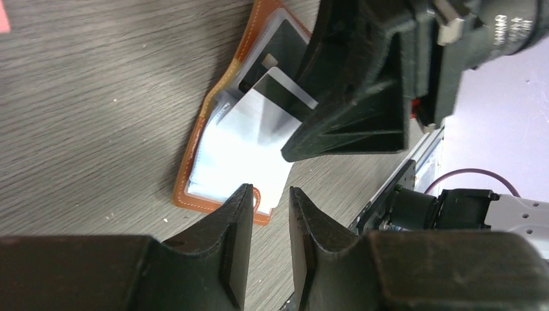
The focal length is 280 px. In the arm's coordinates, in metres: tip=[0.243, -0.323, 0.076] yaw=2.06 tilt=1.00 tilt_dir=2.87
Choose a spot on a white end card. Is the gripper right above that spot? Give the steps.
White end card: at (248, 132)
Where the gripper would land: (212, 172)
Gap right in the image ≈ 0.025 m
Gap up in the image ≈ 0.025 m
Image right, in the arm's axes = (cos(yaw), sin(yaw)) = (cos(2.06), sin(2.06)) = (-0.470, 0.883)
Image up, in the arm's axes = (-sin(yaw), cos(yaw)) = (-0.883, -0.470)
Move = gap right × image right + gap up × image up = 0.025 × (-0.470, 0.883) + 0.025 × (-0.883, -0.470) = (-0.034, 0.010) m
Target = tip + move = (0.243, -0.323) + (-0.034, 0.010) = (0.209, -0.313) m
Length of the move = √((-0.034)² + 0.010²) = 0.035 m
Lined up (within 0.02 m)? 0.035 ≥ 0.02, so no
